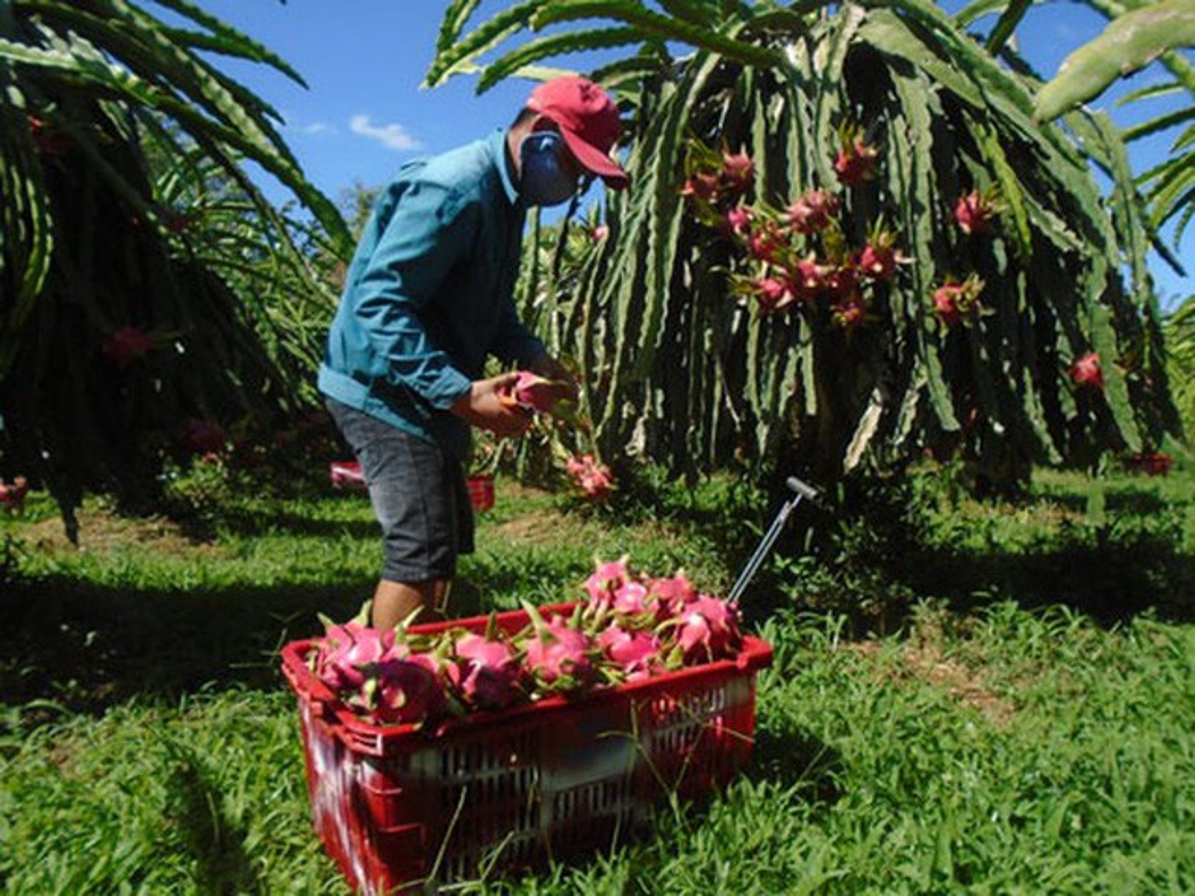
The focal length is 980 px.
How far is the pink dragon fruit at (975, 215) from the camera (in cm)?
289.1
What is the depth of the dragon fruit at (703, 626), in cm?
202.0
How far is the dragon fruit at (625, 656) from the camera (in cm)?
201.0
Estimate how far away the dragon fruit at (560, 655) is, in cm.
178.1
